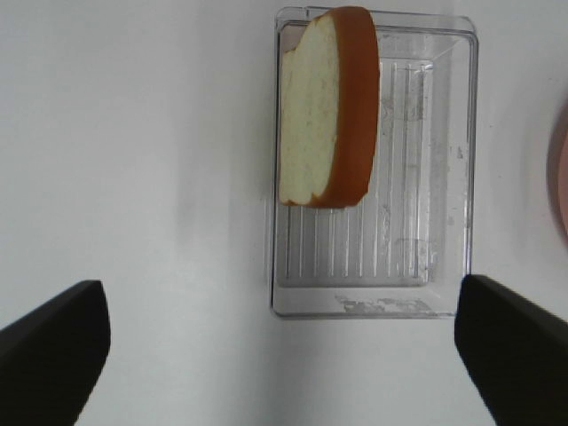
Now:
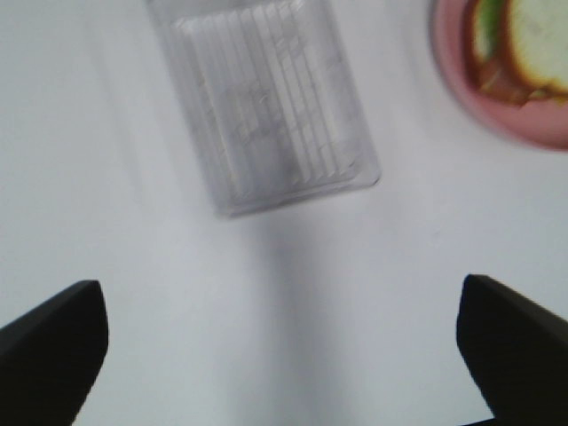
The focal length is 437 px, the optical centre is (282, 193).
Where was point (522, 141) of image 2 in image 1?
out of view
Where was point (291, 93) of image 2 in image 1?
[386, 169]
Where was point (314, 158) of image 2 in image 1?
[389, 249]
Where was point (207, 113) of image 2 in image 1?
hidden
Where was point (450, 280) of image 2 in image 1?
hidden
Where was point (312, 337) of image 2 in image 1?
out of view
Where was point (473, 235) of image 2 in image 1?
hidden
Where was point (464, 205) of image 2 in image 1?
hidden
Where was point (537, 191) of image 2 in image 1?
out of view
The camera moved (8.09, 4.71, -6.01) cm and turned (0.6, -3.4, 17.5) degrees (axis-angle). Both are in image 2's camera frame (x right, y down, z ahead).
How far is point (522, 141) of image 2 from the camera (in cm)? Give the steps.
Same point in image 1: out of view, so can't triangulate
Depth by eye: about 38.7 cm
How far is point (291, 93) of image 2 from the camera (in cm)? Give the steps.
Same point in image 1: (386, 169)
Lens distortion: small
With the camera's turn undone = (386, 169) rotated by (-0.6, 3.4, -17.5) degrees = (402, 139)
Parallax in x = 402 - 291 = 111 px
Pixels from centre = 402 - 282 = 120 px
Depth = (focal length * move right - pixels from centre * move ahead) / parallax = (437 * 8.09 - 120 * (-6.01)) / 111 = (3535.33 - (-721.2)) / 111 = 4256.53 / 111 = 38.3 cm
